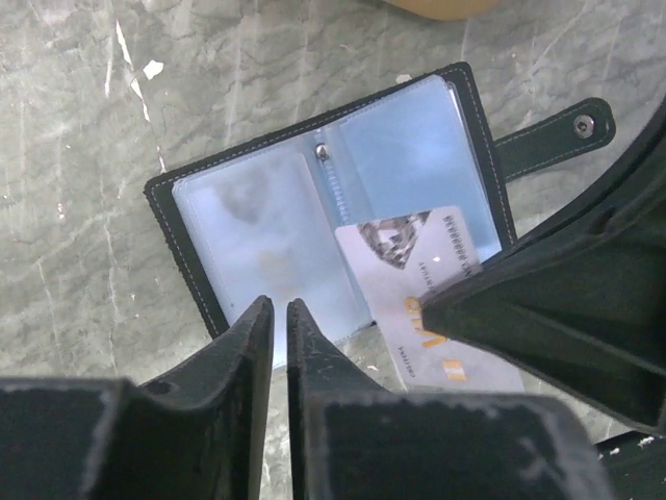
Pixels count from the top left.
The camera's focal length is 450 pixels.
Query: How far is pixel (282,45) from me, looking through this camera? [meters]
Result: 0.197 m
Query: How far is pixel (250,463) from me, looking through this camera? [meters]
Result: 0.082 m
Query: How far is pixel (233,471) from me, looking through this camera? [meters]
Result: 0.063 m
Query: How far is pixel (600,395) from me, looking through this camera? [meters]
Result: 0.144 m
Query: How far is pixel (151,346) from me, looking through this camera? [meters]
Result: 0.209 m
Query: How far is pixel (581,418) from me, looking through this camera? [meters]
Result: 0.266 m
